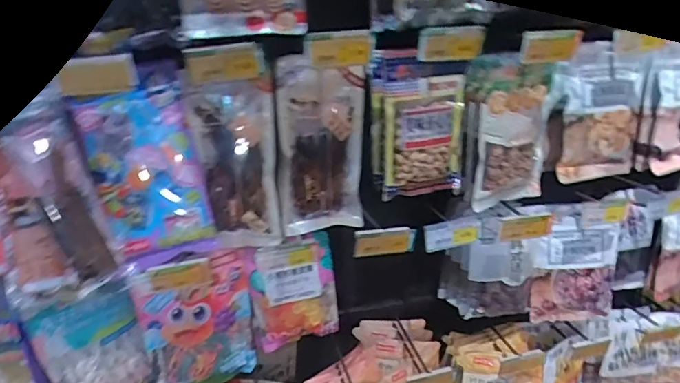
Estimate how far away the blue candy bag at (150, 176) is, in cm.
69.2
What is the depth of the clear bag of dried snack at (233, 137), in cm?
72.8
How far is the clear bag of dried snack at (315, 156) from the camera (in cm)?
76.5
